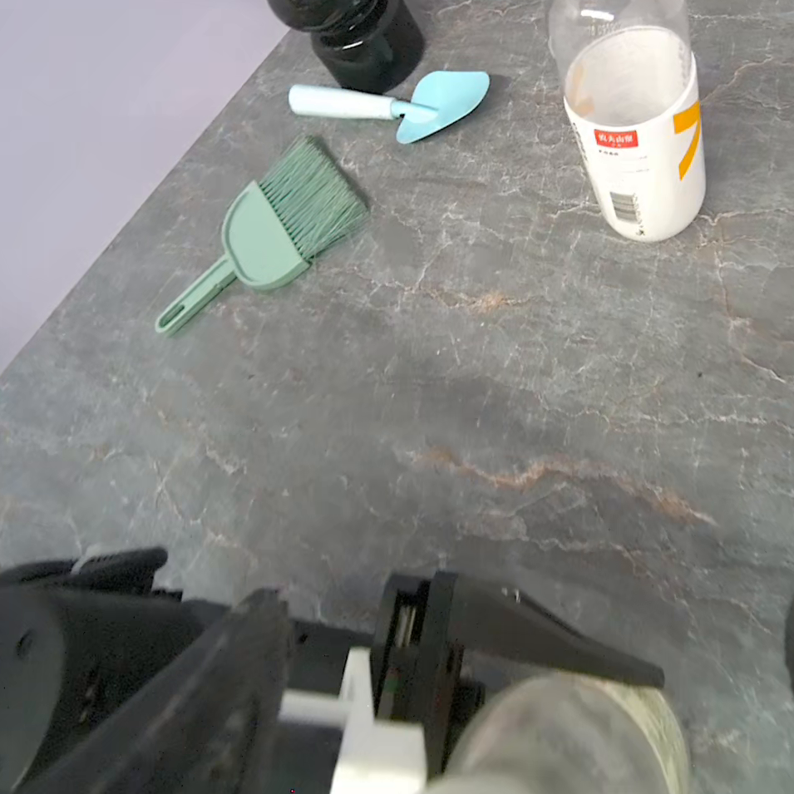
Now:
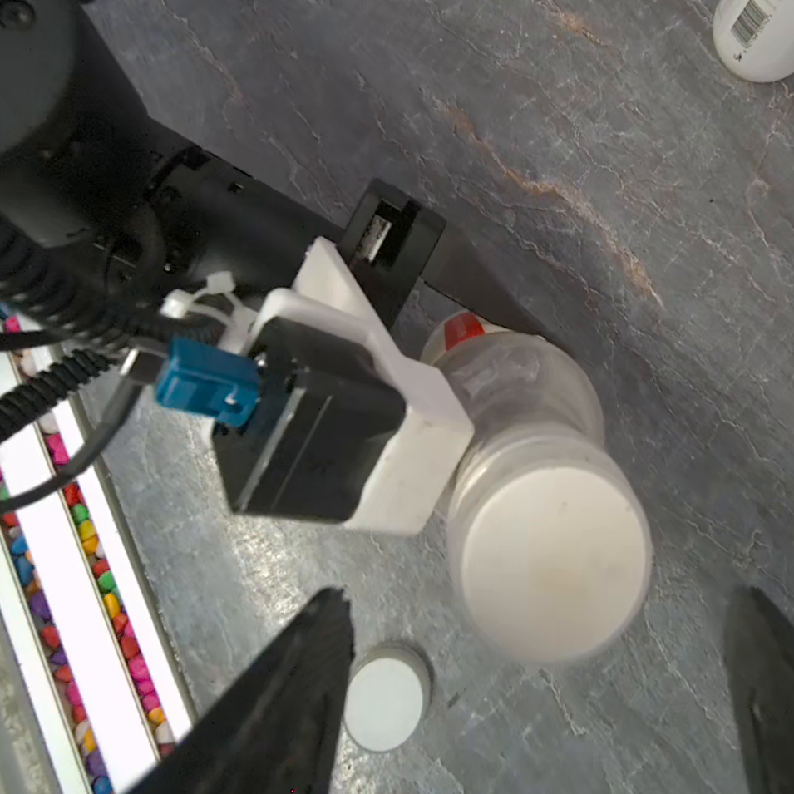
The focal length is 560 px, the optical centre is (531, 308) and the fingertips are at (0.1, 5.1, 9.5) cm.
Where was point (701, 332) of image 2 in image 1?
[772, 527]
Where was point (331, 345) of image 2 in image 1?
out of view
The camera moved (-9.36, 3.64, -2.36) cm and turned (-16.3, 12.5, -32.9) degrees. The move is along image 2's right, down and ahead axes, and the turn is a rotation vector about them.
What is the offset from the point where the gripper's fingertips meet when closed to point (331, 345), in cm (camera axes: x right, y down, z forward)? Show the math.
Same point in image 1: out of view, so can't triangulate
Estimated depth ≈ 12.6 cm
Right of the camera = (x − centre x) × depth / focal length = (331 − 531) × 12.6 / 560 = -4.5 cm
Down from the camera = (y − centre y) × depth / focal length = (345 − 308) × 12.6 / 560 = 0.8 cm
From the fingertips = (right, down, depth) − fingertips = (-4.5, 0.8, 12.6) − (0.1, 5.1, 9.5) = (-4.6, -4.3, 3.1) cm
Between the fingers? no
